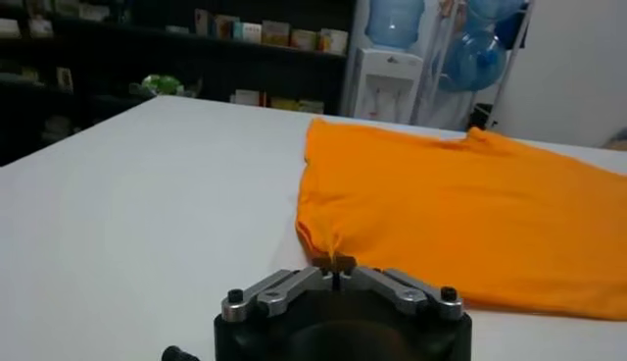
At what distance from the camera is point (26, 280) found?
0.709 ft

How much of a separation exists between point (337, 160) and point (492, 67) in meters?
1.351

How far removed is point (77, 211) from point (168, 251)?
0.108 meters

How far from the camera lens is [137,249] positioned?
0.255 m

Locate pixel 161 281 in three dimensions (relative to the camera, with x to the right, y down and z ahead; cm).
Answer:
(-11.2, 7.0, 23.0)

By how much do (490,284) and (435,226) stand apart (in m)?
0.085

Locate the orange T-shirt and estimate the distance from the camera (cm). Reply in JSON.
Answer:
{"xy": [459, 216], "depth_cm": 36.2}

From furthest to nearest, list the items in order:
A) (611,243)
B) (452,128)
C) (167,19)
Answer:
(452,128)
(167,19)
(611,243)

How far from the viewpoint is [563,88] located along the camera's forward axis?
193.0 cm

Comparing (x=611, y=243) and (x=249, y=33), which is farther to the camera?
(x=249, y=33)

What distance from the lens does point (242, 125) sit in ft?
1.864

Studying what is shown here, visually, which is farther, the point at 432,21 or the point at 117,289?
the point at 432,21

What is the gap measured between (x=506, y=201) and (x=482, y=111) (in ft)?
5.427

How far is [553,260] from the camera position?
0.304m

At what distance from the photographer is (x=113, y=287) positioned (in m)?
0.219

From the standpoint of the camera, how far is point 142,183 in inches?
13.67

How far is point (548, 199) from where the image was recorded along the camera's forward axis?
425mm

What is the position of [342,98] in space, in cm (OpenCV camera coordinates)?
(15.1, -49.5, 188.2)
